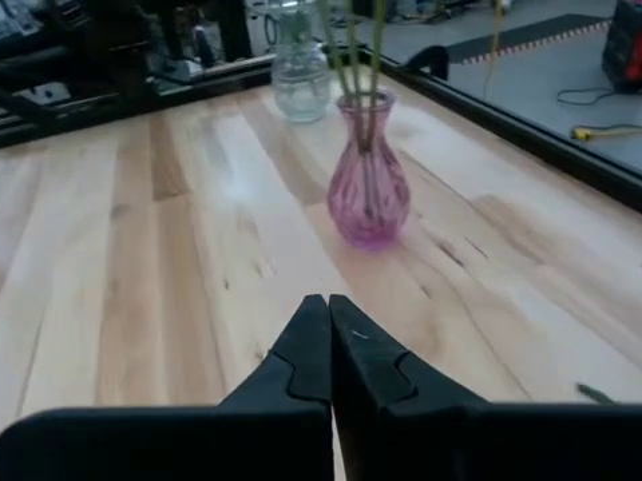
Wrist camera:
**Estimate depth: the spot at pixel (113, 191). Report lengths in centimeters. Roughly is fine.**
46

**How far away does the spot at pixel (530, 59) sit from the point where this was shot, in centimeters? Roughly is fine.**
331

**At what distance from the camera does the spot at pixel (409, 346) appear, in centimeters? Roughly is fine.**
26

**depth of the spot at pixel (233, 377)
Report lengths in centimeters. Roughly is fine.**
25

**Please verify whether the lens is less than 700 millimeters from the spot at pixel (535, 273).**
yes

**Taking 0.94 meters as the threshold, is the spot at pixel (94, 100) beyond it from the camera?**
no

